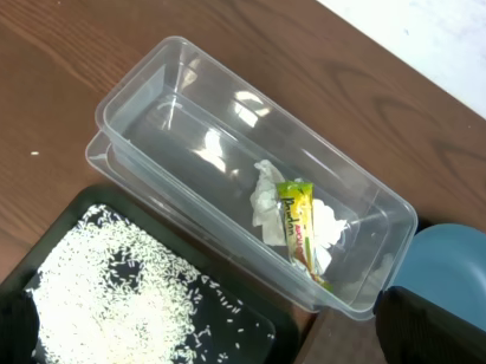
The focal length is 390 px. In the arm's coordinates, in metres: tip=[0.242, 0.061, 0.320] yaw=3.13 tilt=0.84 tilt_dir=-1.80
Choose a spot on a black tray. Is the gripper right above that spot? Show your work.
Black tray: pixel (265, 355)
Going straight down, the gripper lands at: (127, 315)
Offset right in the picture ~ 0.148 m
Offset up in the picture ~ -0.039 m
Picture right, in the arm's axes = (cos(yaw), sin(yaw)) = (cos(3.13), sin(3.13)) = (-1.000, 0.012)
Picture up, in the arm's axes = (-sin(yaw), cos(yaw)) = (-0.012, -1.000)
Move = offset right * picture right + offset up * picture up = 0.148 * (-1.000, 0.012) + (-0.039) * (-0.012, -1.000) = (-0.148, 0.041) m
New position = tip + move = (0.242, 0.061) + (-0.148, 0.041) = (0.094, 0.102) m
Length of the move = sqrt((-0.148)**2 + 0.041**2) = 0.154 m
Lined up (within 0.02 m)? 0.154 >= 0.02, so no
